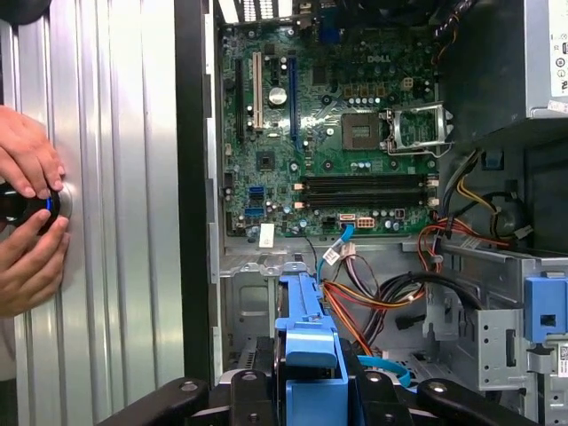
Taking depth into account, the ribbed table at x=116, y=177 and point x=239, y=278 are 19.3 centimetres apart.
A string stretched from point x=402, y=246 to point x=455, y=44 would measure 22.3 centimetres.
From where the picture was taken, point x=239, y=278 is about 42.0 centimetres away.
